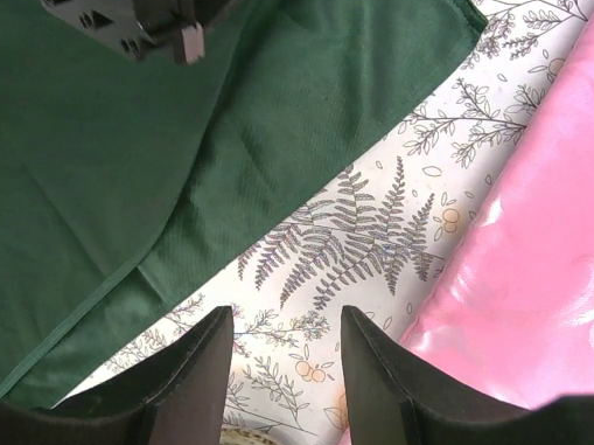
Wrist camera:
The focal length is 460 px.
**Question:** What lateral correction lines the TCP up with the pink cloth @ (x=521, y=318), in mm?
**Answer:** right by 123

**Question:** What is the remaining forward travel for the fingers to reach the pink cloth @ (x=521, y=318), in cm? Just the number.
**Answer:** 4.9

